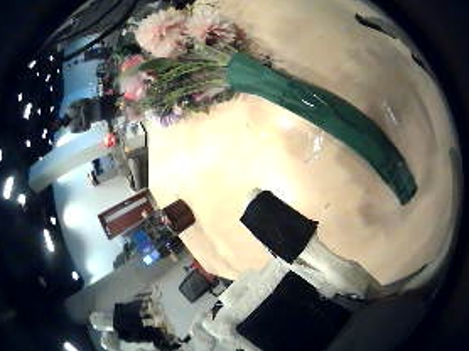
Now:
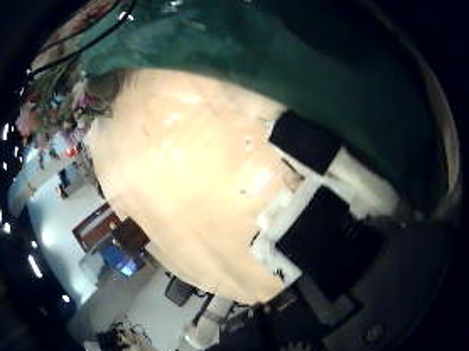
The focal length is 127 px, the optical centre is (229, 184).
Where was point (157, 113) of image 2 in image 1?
[261, 119]
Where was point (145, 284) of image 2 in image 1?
[160, 276]
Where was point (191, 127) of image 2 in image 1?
[282, 129]
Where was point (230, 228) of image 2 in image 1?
[291, 187]
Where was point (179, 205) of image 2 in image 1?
[258, 174]
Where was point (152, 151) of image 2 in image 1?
[249, 139]
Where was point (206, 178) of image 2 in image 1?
[285, 154]
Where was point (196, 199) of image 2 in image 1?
[274, 169]
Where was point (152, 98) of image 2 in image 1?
[259, 110]
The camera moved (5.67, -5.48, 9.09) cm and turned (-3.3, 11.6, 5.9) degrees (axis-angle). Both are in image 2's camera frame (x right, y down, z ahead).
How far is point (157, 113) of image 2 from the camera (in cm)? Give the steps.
Match in image 1: (261, 119)
Lens distortion: too large to triangulate
Depth by eye ≈ 8.2 cm
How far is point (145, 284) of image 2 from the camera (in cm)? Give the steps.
Match in image 1: (160, 276)
Lens distortion: too large to triangulate
Depth by eye ≈ 179.9 cm
